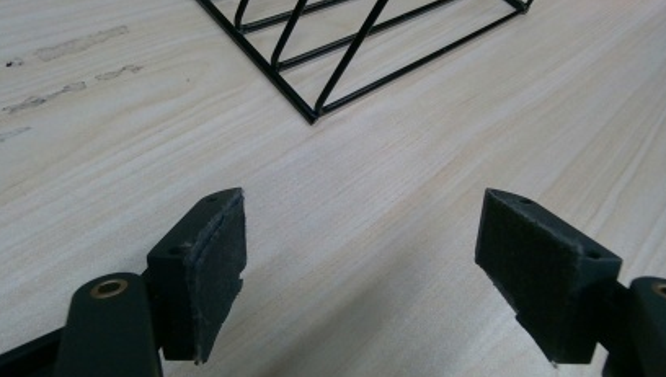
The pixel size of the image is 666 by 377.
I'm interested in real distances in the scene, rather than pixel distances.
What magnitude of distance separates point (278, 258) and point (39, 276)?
7.5 centimetres

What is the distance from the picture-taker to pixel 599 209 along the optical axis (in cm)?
16.9

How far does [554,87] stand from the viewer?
0.210 metres

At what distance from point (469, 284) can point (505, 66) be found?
142mm

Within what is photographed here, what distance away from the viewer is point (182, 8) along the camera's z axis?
0.182m

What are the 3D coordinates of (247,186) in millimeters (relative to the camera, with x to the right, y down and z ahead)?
(-34, -1, 140)

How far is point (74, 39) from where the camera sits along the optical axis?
15.8 centimetres

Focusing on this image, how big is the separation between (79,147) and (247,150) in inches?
2.47

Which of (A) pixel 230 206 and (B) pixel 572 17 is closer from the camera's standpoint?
(A) pixel 230 206

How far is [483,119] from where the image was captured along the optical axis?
7.26 inches

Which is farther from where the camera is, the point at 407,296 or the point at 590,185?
the point at 590,185

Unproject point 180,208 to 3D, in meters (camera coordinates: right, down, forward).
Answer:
(-0.056, 0.007, 0.130)

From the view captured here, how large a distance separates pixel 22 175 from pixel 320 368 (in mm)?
124

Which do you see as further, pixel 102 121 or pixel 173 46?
pixel 173 46

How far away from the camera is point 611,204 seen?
0.564 feet

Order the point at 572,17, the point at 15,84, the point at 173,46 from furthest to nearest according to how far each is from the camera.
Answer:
the point at 572,17, the point at 173,46, the point at 15,84

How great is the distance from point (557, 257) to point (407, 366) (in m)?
0.069

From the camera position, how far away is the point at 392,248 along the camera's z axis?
13.9cm

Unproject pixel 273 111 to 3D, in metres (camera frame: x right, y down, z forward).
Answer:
(-0.027, -0.035, 0.160)

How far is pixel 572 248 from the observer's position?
6.8 cm

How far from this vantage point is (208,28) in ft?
0.585

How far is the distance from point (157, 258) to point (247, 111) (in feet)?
0.346

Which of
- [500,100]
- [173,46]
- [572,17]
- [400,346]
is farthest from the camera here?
[572,17]
